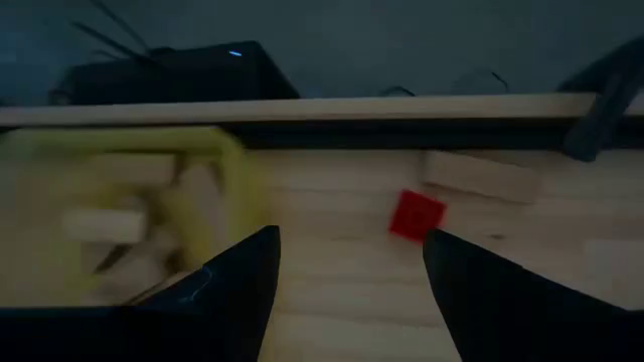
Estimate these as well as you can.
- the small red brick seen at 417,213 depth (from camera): 231 millimeters
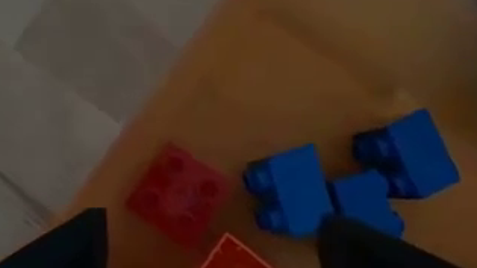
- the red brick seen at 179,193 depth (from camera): 191 millimeters
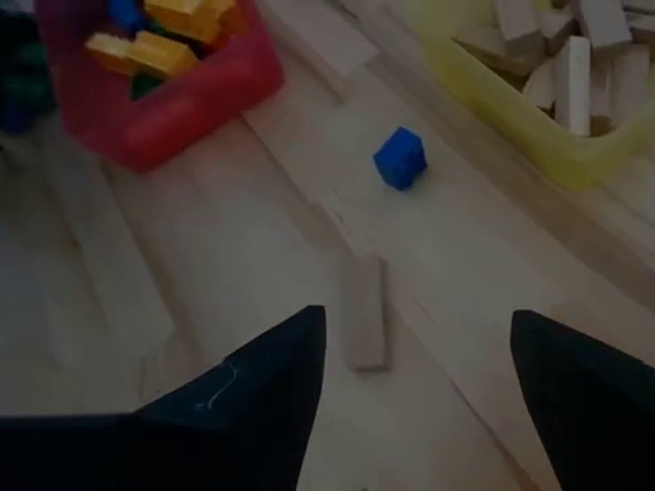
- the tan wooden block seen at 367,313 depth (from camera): 290 millimeters
